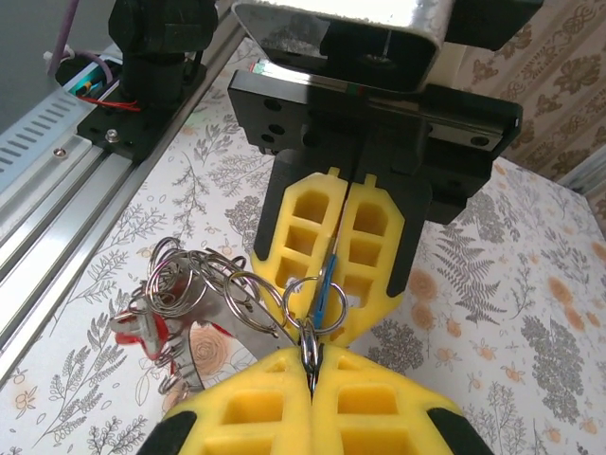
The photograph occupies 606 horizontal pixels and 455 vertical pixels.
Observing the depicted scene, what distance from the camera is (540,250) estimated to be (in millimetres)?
552

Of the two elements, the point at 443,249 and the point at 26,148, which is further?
the point at 443,249

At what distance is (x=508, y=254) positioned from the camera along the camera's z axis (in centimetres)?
51.8

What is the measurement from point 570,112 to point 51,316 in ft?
2.773

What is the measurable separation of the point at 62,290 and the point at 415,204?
0.284 metres

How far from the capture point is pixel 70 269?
0.969 feet

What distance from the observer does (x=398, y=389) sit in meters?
0.070

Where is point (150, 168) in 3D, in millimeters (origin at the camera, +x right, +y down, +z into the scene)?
(-162, -61, 383)

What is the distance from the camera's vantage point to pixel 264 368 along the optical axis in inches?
3.15

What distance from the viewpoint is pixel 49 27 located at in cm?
44.8

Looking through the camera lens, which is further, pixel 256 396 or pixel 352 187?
pixel 352 187

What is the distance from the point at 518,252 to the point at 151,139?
50.7 centimetres

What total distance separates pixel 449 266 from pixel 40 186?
17.47 inches

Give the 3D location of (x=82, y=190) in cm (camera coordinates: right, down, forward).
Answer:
(-20.6, -3.4, 33.9)

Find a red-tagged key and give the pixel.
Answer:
[142, 329]

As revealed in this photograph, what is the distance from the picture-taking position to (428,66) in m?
0.088

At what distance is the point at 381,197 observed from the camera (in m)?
0.121

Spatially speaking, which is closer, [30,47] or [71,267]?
[71,267]
